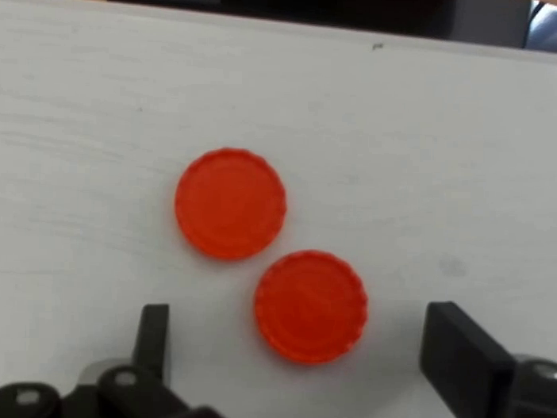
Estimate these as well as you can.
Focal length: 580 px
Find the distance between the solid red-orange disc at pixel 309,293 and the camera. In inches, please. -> Roughly 6in.
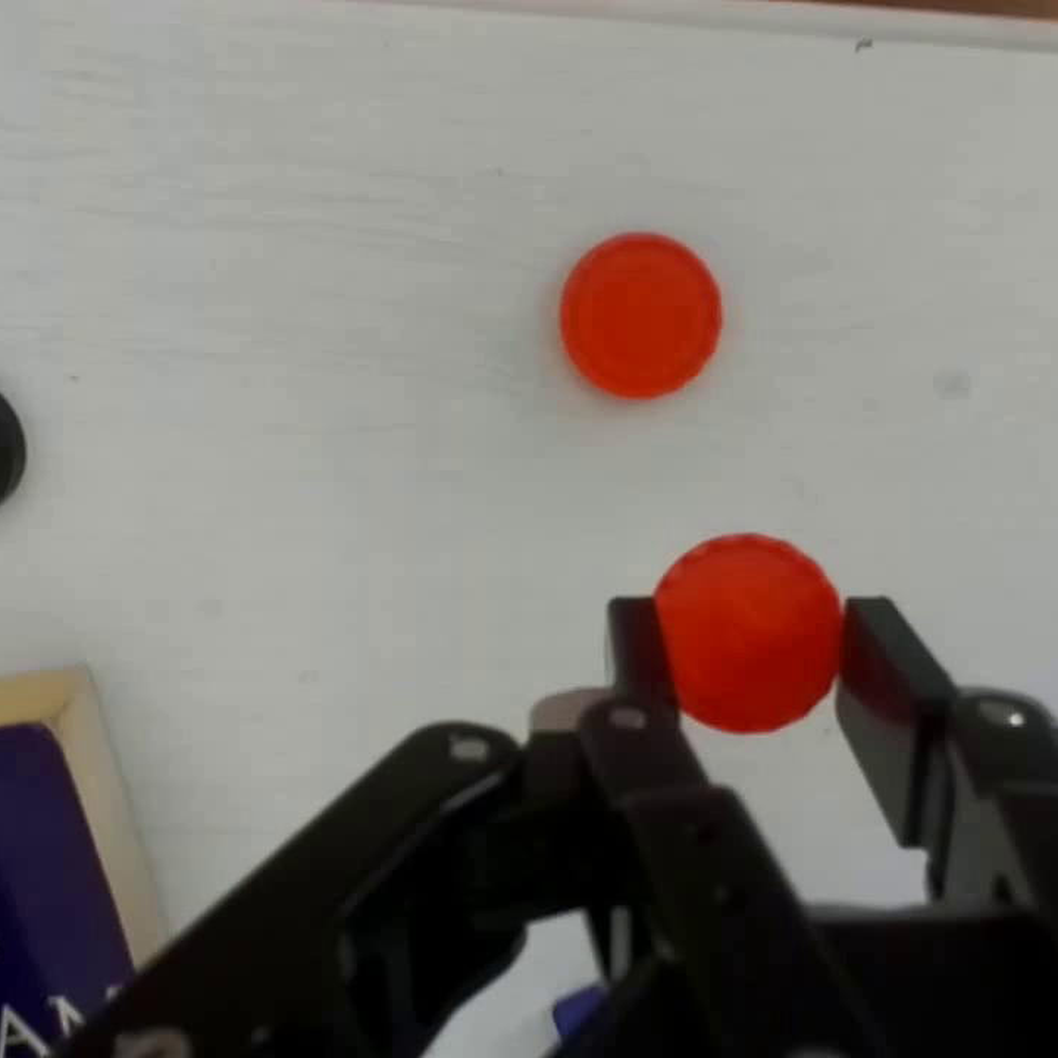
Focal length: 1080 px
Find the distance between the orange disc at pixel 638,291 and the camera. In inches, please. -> Roughly 8in.
